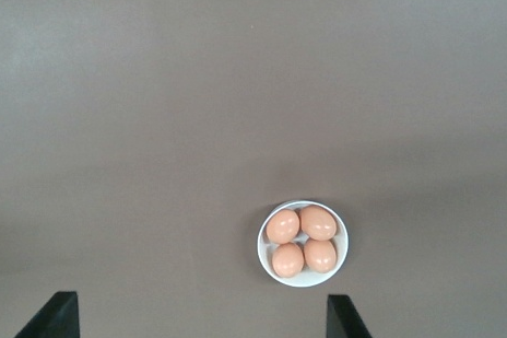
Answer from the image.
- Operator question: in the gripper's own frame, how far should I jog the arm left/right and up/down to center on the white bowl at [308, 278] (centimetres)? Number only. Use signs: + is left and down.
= (-11.3, 15.7)
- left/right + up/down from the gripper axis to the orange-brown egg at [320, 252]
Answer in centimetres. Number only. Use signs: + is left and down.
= (-12.5, 11.5)
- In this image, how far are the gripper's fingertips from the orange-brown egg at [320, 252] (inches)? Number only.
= 15.9
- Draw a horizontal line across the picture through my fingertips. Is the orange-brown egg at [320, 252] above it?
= yes
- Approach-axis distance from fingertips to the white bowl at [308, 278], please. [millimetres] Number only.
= 381
